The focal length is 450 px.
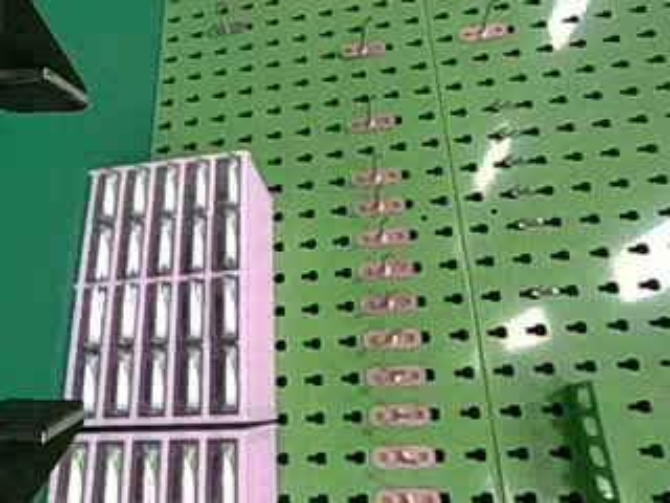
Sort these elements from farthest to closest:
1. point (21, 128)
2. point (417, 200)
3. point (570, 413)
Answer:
point (417, 200)
point (570, 413)
point (21, 128)

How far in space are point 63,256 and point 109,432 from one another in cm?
21.5

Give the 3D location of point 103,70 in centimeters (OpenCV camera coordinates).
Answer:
(-34.4, -26.9, 64.2)

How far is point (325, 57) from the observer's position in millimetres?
807

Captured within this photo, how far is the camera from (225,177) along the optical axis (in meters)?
0.57

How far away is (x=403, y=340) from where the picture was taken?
62.8 cm

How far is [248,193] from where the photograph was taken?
566mm

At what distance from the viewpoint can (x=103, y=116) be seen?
0.63 meters

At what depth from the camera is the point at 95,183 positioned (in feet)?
1.91

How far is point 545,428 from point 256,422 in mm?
356

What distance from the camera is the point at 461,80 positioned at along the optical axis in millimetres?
755

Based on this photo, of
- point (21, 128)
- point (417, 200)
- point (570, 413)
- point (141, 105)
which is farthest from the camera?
point (141, 105)

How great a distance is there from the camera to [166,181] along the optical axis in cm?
57.1

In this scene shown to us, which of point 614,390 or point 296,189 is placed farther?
point 296,189

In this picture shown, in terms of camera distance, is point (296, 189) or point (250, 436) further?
point (296, 189)

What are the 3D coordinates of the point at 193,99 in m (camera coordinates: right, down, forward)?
(-0.259, -0.277, 0.807)

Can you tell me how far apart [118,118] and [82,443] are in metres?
0.47

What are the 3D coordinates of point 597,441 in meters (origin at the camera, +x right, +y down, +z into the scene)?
(0.291, 0.211, 0.524)

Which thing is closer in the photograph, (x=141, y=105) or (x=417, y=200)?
(x=417, y=200)

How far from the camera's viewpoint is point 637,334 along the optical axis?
0.61 meters

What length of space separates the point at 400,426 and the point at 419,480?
6.7cm

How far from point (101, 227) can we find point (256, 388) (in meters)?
0.28

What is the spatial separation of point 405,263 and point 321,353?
176 mm
